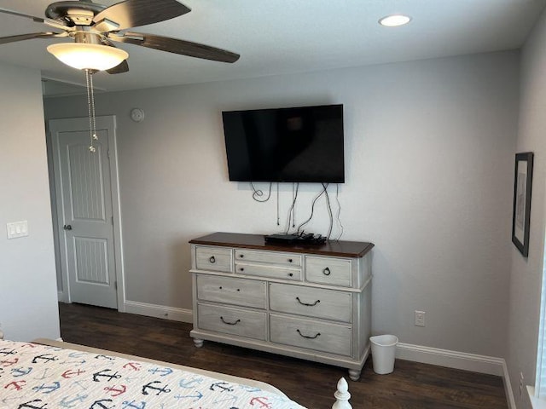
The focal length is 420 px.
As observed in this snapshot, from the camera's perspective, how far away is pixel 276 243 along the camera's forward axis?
344cm

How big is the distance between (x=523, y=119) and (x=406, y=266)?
1347 millimetres

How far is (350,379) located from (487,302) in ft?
3.87

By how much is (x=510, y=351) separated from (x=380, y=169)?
1.58m

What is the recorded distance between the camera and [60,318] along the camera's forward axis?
444cm

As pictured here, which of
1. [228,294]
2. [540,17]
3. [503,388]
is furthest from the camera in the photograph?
[228,294]

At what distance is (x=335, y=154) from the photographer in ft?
11.1

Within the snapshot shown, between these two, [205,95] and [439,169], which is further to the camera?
[205,95]

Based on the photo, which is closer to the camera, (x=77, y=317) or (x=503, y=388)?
(x=503, y=388)

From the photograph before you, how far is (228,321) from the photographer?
3.59 meters

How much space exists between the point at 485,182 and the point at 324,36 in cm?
160

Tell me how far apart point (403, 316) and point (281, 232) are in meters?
1.24

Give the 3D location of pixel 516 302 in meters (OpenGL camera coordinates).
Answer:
(1.56, -0.63, -2.70)

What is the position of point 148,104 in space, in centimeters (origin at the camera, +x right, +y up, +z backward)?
(-124, 100, -420)

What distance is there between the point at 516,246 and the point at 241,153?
88.4 inches

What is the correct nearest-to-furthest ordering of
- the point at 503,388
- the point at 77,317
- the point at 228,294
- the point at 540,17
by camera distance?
the point at 540,17
the point at 503,388
the point at 228,294
the point at 77,317

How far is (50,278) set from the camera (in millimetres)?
3469

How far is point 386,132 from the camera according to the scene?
3320 millimetres

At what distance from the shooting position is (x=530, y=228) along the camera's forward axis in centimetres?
228

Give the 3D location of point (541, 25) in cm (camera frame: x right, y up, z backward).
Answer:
(138, 93, -217)

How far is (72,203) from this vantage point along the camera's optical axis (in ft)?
15.6

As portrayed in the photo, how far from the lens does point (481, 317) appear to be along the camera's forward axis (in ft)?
10.4

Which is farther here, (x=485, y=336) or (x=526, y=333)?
(x=485, y=336)
